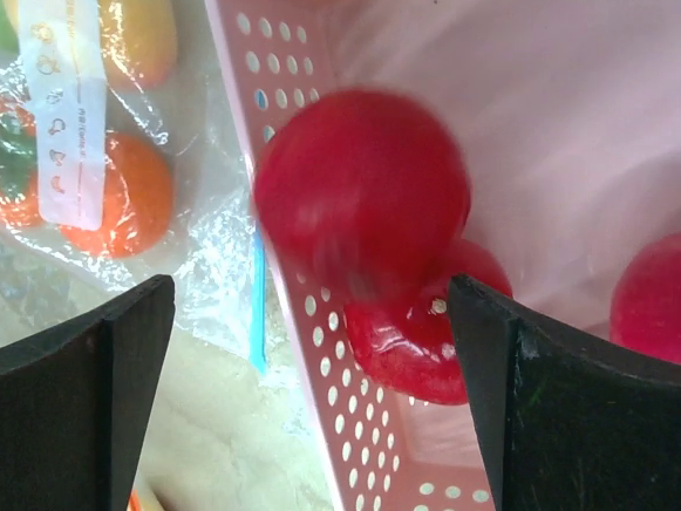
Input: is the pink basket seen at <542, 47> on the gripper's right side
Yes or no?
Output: yes
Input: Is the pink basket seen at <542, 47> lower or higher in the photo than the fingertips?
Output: higher
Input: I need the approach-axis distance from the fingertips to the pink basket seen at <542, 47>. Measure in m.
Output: 0.104 m
